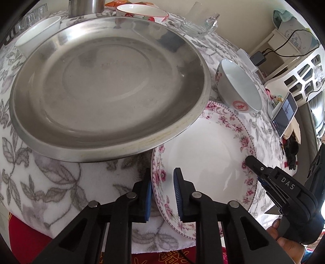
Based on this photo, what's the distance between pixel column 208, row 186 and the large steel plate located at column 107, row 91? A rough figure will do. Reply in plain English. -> Approximately 164 millimeters.
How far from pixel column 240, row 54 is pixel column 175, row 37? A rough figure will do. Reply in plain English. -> Best guess: 439 millimeters.
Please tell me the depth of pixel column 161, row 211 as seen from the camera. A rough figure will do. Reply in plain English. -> Depth: 93 millimeters.
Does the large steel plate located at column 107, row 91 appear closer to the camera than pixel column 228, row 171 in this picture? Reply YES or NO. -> YES
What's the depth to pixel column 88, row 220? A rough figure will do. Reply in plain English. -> That's 50 millimeters.
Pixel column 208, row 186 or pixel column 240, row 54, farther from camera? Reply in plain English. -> Pixel column 240, row 54, it's more distant.
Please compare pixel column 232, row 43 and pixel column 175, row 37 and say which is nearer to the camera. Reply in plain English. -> Pixel column 175, row 37 is closer to the camera.
